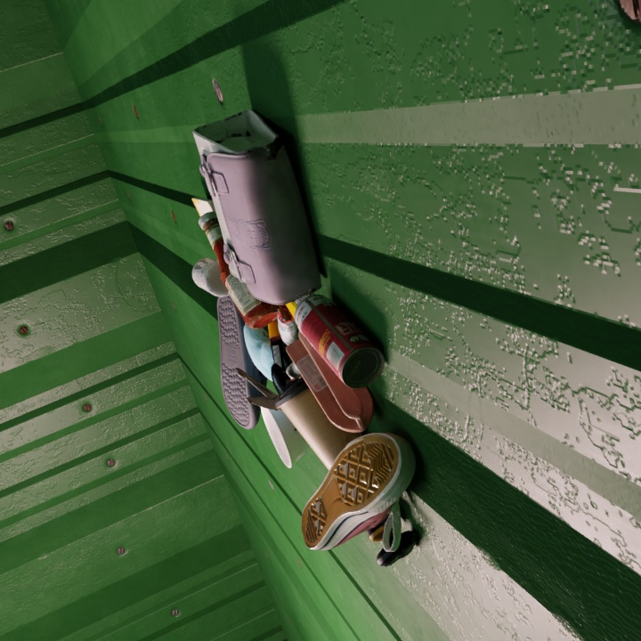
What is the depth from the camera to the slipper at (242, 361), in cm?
148.0
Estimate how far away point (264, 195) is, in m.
0.924
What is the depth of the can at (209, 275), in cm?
143.0
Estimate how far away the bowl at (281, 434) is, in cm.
136.7
